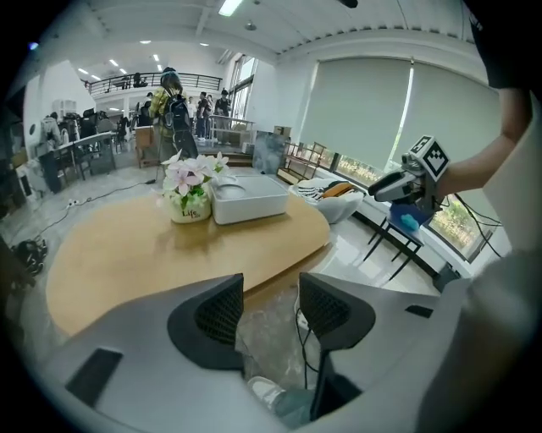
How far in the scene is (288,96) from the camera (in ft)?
7.434

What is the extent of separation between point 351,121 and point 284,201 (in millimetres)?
2252

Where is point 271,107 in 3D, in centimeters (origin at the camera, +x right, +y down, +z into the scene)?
(-3.1, -274.7, 274.2)

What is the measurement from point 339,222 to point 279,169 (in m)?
1.555

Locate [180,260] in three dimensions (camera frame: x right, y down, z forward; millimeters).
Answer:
(-209, 104, 247)

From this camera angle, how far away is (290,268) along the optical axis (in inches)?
12.62

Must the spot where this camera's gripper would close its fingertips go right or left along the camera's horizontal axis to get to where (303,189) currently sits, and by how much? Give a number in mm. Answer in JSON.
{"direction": "right", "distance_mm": 406}

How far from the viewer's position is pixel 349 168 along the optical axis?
6.711 ft

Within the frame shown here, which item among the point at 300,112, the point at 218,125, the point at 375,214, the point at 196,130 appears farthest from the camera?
the point at 196,130

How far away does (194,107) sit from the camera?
12.454 ft

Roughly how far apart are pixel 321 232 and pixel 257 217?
9.24 inches

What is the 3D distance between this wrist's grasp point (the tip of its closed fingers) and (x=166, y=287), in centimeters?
24.5

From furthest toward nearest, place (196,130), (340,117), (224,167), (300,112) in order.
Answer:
1. (196,130)
2. (300,112)
3. (340,117)
4. (224,167)

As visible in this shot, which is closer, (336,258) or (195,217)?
(195,217)

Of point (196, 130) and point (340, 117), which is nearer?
point (340, 117)

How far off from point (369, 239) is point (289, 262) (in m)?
1.529

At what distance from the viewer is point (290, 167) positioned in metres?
2.664

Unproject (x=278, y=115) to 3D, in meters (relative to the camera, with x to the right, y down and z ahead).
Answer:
(0.134, -2.390, 2.642)

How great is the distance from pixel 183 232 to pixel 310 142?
2736 millimetres

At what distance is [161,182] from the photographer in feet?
4.920

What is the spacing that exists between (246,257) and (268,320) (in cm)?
48.0

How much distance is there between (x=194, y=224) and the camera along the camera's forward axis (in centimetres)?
35.0

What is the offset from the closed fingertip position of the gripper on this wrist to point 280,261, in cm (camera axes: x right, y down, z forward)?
(1.2, 6.6, 20.0)

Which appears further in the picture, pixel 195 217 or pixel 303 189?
pixel 303 189

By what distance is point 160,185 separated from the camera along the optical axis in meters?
1.420

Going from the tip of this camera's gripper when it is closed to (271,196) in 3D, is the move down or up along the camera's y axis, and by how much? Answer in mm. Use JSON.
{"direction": "up", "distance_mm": 111}

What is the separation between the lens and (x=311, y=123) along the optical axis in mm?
2216
